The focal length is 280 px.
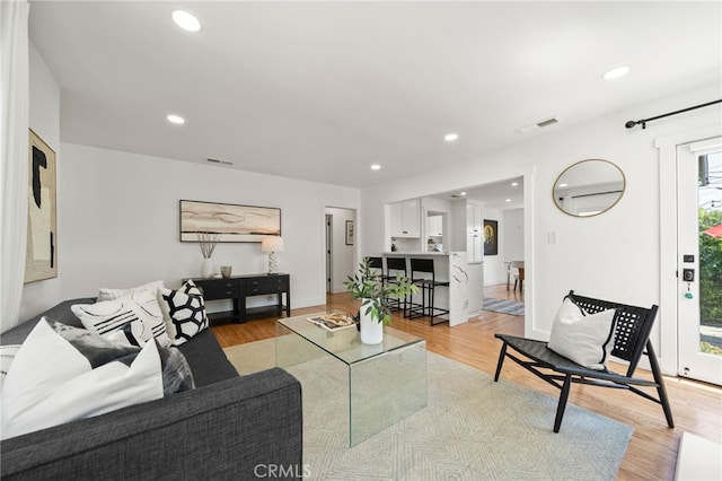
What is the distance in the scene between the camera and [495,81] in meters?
2.15

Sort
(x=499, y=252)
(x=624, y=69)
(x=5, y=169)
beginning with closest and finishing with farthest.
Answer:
(x=5, y=169) < (x=624, y=69) < (x=499, y=252)

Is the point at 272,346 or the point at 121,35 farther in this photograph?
the point at 272,346

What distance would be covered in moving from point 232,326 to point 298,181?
271 centimetres

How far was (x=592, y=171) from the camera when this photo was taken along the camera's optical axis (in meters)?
2.83

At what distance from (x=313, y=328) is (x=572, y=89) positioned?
2881mm

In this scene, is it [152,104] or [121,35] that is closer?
[121,35]

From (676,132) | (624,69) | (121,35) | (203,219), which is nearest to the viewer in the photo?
(121,35)

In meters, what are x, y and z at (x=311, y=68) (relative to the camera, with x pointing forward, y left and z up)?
(1.96, 0.34, 1.20)

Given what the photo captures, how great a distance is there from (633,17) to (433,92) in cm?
117

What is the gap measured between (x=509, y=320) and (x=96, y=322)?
461cm

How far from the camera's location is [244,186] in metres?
4.62

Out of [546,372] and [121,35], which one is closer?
[121,35]

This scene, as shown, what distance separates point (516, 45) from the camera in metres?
1.76

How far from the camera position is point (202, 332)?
225 centimetres

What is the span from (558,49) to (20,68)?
114 inches

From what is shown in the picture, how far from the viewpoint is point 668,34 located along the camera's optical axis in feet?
5.53

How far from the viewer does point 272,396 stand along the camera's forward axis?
782mm

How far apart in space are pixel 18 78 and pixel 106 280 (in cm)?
317

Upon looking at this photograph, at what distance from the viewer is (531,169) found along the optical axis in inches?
128

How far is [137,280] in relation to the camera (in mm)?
3801

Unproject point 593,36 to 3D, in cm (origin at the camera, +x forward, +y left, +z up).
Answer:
(168, -139, 122)

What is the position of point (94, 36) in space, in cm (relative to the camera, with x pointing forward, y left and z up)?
(167, 158, 121)
